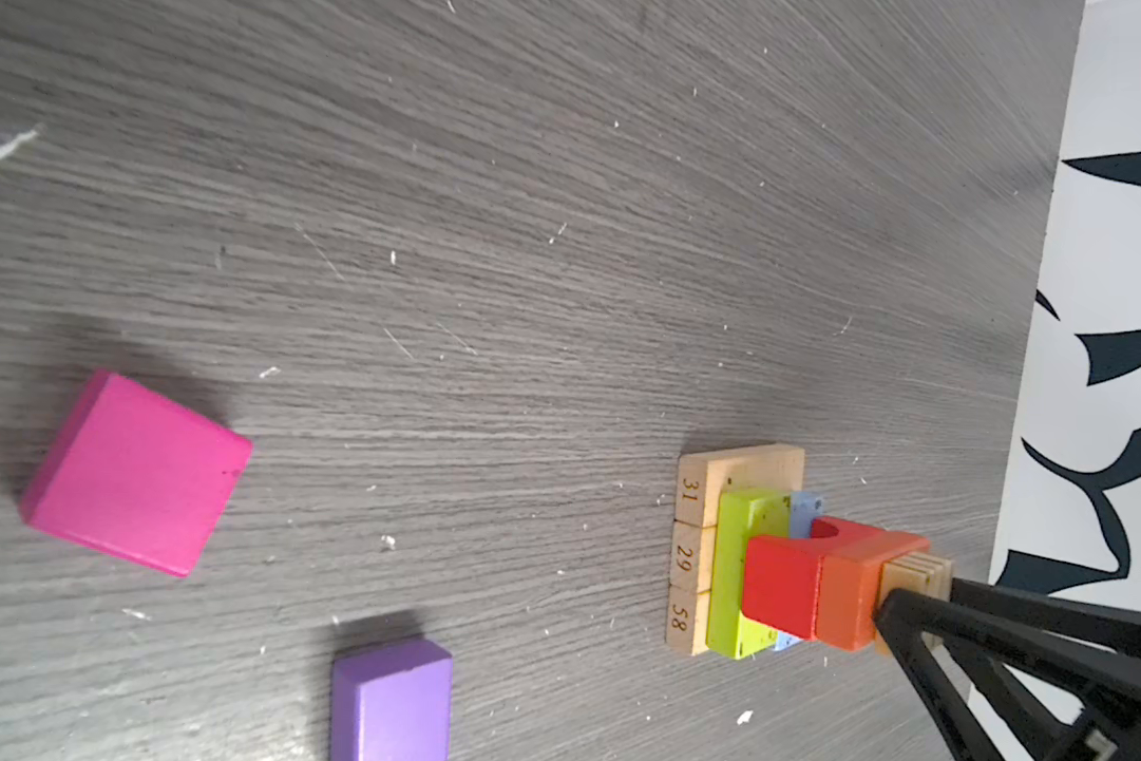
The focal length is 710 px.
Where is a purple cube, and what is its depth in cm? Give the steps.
Position in the image: (393, 685)
Edge pixels: (332, 715), (450, 719)
Span in pixels = √((450 - 332)² + (719 - 715)²) = 118 px
Actual span ≈ 3.1 cm
Distance = focal length × actual span / span in pixels = 710 × 3.1 / 118 = 18.7 cm
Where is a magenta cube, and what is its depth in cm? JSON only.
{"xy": [139, 474], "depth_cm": 13.5}
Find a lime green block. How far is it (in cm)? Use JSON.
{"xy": [752, 509], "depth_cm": 27.0}
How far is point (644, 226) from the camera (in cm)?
24.5
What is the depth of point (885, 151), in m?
0.363
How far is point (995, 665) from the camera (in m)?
0.239
